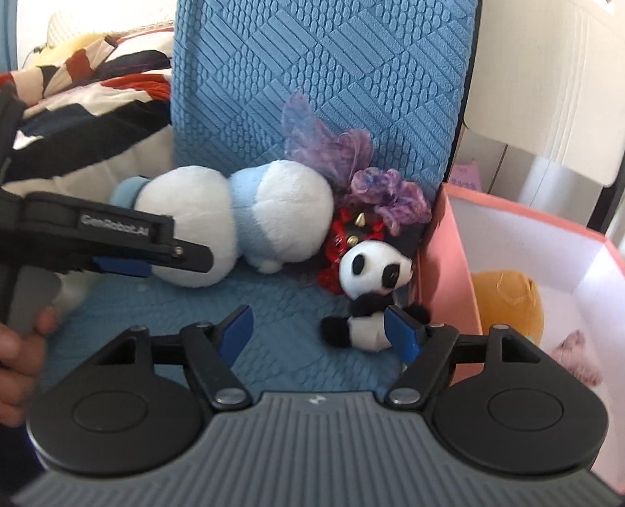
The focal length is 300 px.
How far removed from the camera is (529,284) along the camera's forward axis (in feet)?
0.71

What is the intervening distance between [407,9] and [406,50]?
1.74 inches

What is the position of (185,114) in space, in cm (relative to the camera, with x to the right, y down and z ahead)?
(-16.3, -17.7, 32.3)

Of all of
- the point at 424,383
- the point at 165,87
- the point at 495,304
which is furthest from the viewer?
the point at 165,87

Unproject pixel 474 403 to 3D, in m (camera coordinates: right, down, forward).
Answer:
(0.035, 0.033, 0.052)

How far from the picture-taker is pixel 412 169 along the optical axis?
276 mm

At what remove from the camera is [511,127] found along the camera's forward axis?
0.27m

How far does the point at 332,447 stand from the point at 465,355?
58 millimetres

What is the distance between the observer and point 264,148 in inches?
13.12

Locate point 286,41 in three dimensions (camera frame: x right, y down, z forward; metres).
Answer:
(-0.028, -0.219, 0.248)

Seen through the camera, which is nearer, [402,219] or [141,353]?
[141,353]

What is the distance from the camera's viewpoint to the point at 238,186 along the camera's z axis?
28.1 centimetres

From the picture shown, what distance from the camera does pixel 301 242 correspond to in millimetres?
288

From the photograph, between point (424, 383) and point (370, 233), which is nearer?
point (424, 383)

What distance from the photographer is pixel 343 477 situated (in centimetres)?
3.9

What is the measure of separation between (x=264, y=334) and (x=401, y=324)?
180mm

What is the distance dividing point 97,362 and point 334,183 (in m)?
0.27

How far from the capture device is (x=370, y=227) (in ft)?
0.95

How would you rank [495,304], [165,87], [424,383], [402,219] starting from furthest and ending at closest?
1. [165,87]
2. [402,219]
3. [495,304]
4. [424,383]

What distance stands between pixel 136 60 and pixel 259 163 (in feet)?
1.89

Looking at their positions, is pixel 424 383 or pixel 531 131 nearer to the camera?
pixel 424 383

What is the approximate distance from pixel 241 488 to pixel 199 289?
27.6cm

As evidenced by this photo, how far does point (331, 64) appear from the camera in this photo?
24.8 cm
